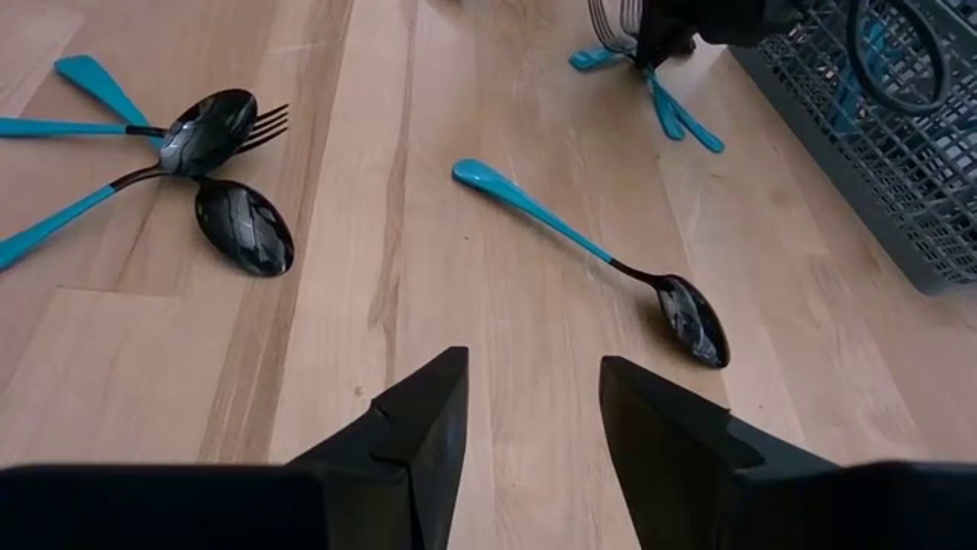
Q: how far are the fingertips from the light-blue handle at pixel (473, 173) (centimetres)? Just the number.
20.5

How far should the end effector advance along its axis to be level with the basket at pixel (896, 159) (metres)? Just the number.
0.300

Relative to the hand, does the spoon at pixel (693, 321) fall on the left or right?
right

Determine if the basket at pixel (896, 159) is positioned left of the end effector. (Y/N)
N

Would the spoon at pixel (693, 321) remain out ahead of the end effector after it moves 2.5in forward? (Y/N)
Y

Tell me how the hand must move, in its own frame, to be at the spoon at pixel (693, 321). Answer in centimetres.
10.5 to the right, 6.8 down, 15.9 forward

